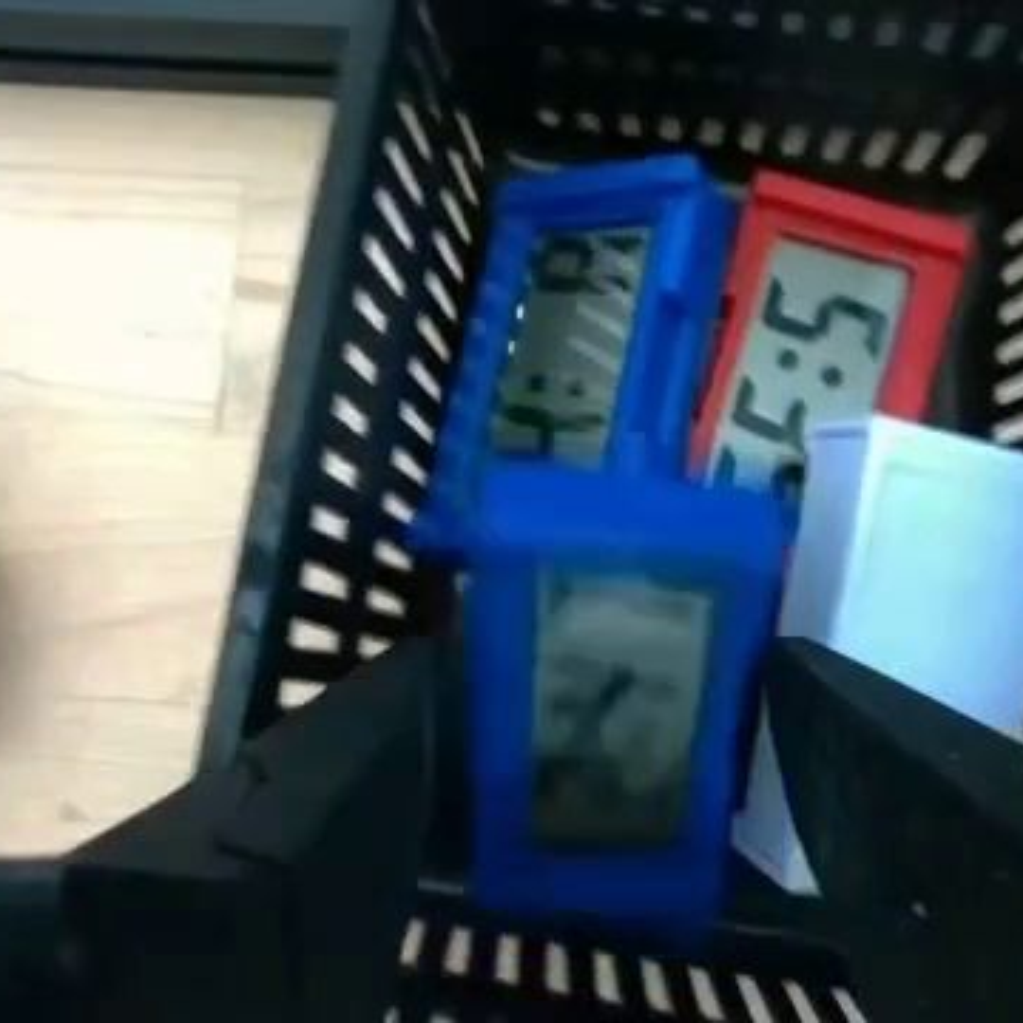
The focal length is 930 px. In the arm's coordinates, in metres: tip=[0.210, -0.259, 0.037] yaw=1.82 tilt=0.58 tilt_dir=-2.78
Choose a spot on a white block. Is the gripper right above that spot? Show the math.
White block: pixel (936, 510)
Where the gripper would land: (600, 674)
Error right in the image ~ 0.047 m
Error up in the image ~ 0.024 m
Image right, in the arm's axes = (cos(yaw), sin(yaw)) = (cos(1.82), sin(1.82)) = (-0.247, 0.969)
Image up, in the arm's axes = (-sin(yaw), cos(yaw)) = (-0.969, -0.247)
Move = error right * image right + error up * image up = 0.047 * (-0.247, 0.969) + 0.024 * (-0.969, -0.247) = (-0.035, 0.040) m
New position = tip + move = (0.210, -0.259) + (-0.035, 0.040) = (0.175, -0.219) m
Length of the move = sqrt((-0.035)**2 + 0.040**2) = 0.053 m
Lined up (within 0.02 m)? 0.053 >= 0.02, so no
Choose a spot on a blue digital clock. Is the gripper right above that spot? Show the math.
Blue digital clock: pixel (595, 308)
Where the gripper would land: (600, 674)
Error right in the image ~ 0.000 m
Error up in the image ~ 0.057 m
Image right, in the arm's axes = (cos(yaw), sin(yaw)) = (cos(1.82), sin(1.82)) = (-0.247, 0.969)
Image up, in the arm's axes = (-sin(yaw), cos(yaw)) = (-0.969, -0.247)
Move = error right * image right + error up * image up = 0.000 * (-0.247, 0.969) + 0.057 * (-0.969, -0.247) = (-0.055, -0.014) m
New position = tip + move = (0.210, -0.259) + (-0.055, -0.014) = (0.155, -0.273) m
Length of the move = sqrt((-0.055)**2 + (-0.014)**2) = 0.057 m
Lined up (within 0.02 m)? 0.057 >= 0.02, so no
